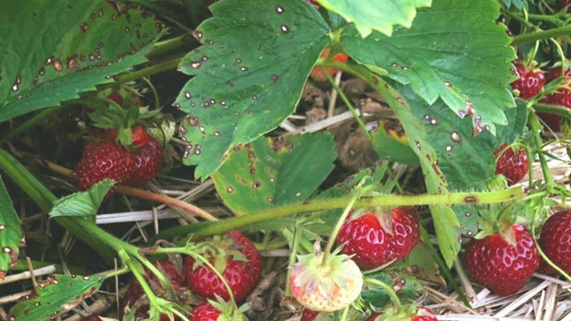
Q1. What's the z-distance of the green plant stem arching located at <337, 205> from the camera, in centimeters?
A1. 42.6 cm

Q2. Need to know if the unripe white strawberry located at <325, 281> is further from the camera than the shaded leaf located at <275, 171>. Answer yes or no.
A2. No

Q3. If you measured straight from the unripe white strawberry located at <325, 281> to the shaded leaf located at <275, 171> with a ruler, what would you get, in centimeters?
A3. 14.1 cm

